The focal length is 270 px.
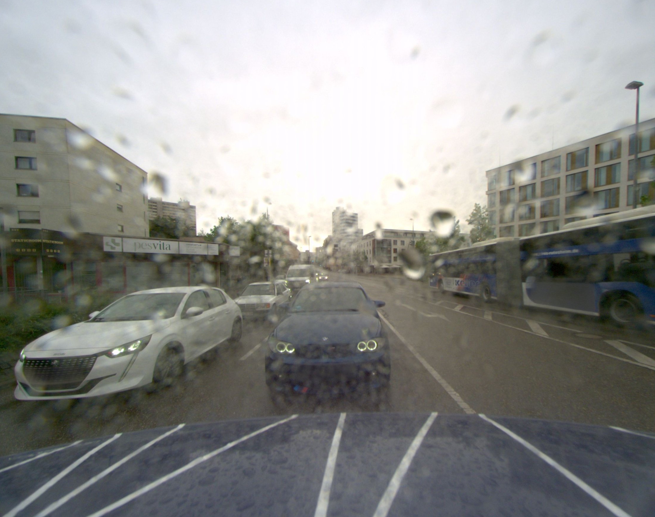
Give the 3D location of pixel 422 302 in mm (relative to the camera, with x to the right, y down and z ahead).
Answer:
(5172, 2392, 14017)

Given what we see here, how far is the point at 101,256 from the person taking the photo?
16538 millimetres

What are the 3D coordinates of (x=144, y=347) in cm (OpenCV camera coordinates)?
(-247, 122, 375)

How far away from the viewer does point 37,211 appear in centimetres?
2998

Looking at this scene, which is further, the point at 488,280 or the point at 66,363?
the point at 488,280

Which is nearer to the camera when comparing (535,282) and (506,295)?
(535,282)

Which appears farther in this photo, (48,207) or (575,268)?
(48,207)

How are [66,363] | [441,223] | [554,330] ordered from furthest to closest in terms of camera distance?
[441,223], [554,330], [66,363]

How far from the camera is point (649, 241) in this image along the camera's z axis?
18.9 ft

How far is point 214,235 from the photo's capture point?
44603 mm

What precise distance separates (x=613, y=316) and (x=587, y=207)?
44317mm

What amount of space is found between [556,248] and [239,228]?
42.6 meters

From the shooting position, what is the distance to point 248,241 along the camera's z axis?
140ft

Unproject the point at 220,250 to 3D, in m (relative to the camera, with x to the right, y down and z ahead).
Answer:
(-8.02, -0.57, 21.13)

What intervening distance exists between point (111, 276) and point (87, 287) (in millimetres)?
1266

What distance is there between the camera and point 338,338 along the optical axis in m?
3.49

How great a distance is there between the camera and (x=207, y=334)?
17.0ft

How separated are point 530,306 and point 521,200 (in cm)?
4597

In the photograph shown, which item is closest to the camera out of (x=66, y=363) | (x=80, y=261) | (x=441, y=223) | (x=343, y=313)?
(x=66, y=363)

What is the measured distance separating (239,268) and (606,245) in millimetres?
36827

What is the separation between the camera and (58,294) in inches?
644

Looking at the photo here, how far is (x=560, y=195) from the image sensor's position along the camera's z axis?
4017 centimetres

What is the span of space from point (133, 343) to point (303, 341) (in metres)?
2.30
